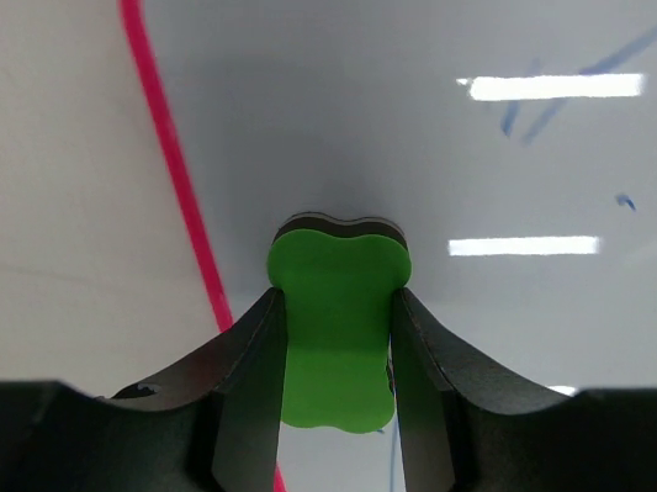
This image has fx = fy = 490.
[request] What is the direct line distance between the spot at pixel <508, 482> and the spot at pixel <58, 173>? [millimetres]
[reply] Straight line: 150 mm.
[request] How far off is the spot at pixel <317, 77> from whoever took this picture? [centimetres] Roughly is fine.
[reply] I'd estimate 13 cm.
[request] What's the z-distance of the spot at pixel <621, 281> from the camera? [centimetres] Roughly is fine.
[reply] Its depth is about 14 cm.
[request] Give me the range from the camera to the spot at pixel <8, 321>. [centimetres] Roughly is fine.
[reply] Approximately 18 cm.
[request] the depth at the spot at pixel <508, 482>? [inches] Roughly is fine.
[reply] Estimated at 2 in.
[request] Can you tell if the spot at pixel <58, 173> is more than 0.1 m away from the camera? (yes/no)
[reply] Yes
